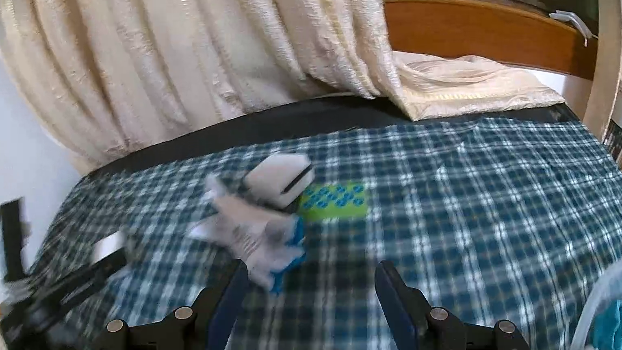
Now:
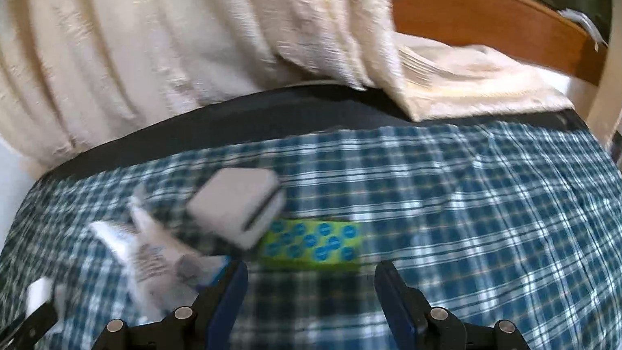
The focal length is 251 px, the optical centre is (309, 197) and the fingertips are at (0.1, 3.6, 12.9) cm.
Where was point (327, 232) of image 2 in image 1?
[343, 190]
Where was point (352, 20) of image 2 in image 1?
[360, 47]
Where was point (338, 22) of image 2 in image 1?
[349, 50]
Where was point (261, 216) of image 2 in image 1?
[296, 183]
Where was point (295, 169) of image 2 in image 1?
[322, 156]
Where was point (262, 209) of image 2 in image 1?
[297, 180]
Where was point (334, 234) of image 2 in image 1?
[348, 191]
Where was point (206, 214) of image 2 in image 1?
[256, 185]
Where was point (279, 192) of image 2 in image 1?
[310, 170]
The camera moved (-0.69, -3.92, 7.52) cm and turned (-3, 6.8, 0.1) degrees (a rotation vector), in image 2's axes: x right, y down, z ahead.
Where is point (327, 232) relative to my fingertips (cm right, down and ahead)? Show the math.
In image 1: (343, 190)
Lens distortion: small
With the camera's turn undone = (343, 190) rotated by (3, -6.8, -0.1) degrees = (313, 177)
Disparity in y = 177 - 232 = -55 px
Pixels from centre = 177 - 197 = -20 px
Depth = (focal length × move down - pixels from centre × move ahead) / disparity = (251 × (-3.92) - (-20) × 7.52) / (-55) = (-983.92 - (-150.4)) / (-55) = -833.52 / (-55) = 15.2 cm
Right of the camera = (x - centre x) × depth / focal length = (327 - 309) × 15.2 / 251 = 1.1 cm
Down from the camera = (y - centre y) × depth / focal length = (232 - 197) × 15.2 / 251 = 2.1 cm
Offset = (right, down, depth) - fingertips = (1.1, 2.1, 15.2) - (0.1, 3.6, 12.9) = (1.0, -1.5, 2.3) cm
Between the fingers? no
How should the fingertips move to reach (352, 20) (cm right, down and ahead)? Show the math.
In image 1: (360, 47)
Lens distortion: too large to triangulate
Estimated depth ≈ 16.6 cm
Right of the camera ≈ 3.5 cm
Down from the camera ≈ -14.6 cm
Offset = (right, down, depth) - fingertips = (3.5, -14.6, 16.6) - (0.1, 3.6, 12.9) = (3.4, -18.2, 3.7) cm
Between the fingers? no
